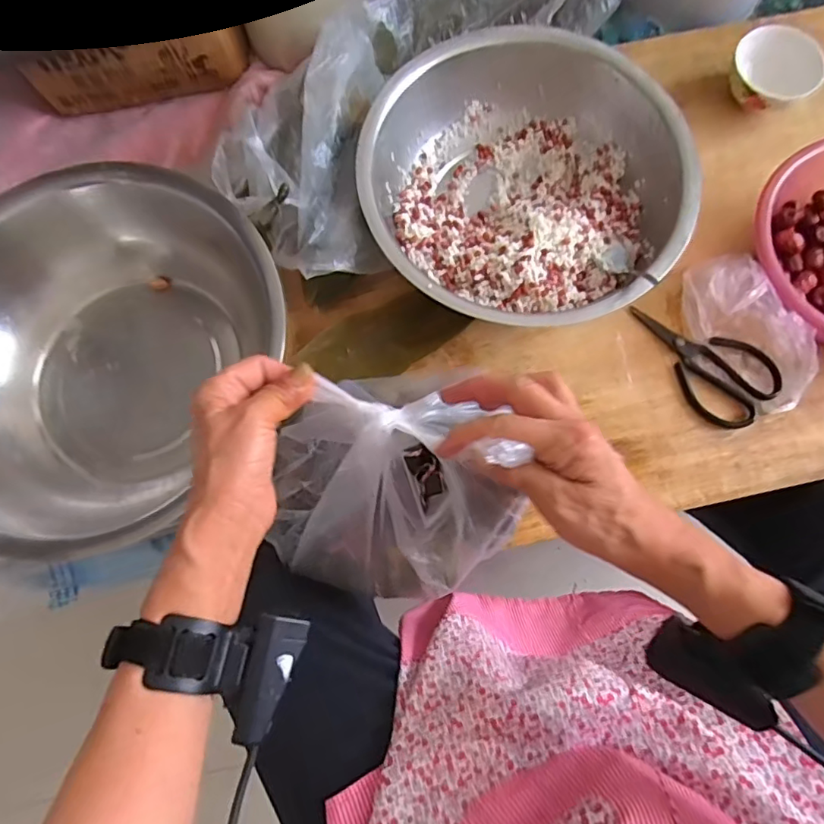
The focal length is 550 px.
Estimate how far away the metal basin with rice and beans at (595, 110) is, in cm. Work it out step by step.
Opposite edges: (354, 176), (701, 176)
Real size ≈ 35.4 cm
Size in pixels = 701 - 354 = 347 px
Distance from the camera = focal length * real size / size in pixels = 550 * 35.4 / 347 = 56.1 cm
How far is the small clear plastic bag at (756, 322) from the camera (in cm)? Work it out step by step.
Opposite edges: (686, 271), (804, 394)
Real size ≈ 16.7 cm
Size in pixels = sqrt((804 - 686)^2 + (394 - 271)^2) = 170 px
Distance from the camera = focal length * real size / size in pixels = 550 * 16.7 / 170 = 54.0 cm
